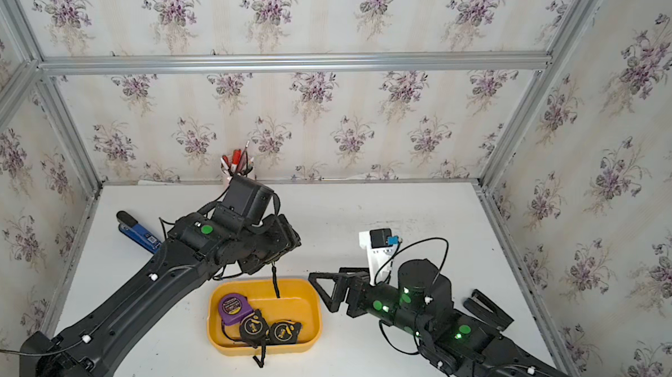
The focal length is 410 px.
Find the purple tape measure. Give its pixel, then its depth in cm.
(232, 306), 93.4 cm
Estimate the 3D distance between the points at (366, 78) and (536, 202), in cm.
54.9
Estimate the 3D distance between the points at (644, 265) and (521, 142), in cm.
46.4
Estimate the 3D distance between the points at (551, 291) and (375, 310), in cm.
63.0
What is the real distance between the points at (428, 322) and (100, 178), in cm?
103.2
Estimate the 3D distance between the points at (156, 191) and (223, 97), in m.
0.364
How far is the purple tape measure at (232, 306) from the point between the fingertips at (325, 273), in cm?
28.2
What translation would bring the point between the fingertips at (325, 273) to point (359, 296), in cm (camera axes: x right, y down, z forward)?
4.4, 2.4, -9.6
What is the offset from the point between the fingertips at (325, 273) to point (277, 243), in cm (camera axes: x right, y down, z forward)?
-8.7, -5.9, -6.1
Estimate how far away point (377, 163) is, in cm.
123.9
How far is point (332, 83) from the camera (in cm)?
104.6
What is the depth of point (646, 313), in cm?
75.9
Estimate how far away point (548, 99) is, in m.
1.017
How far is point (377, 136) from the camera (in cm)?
116.6
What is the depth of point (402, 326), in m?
0.629
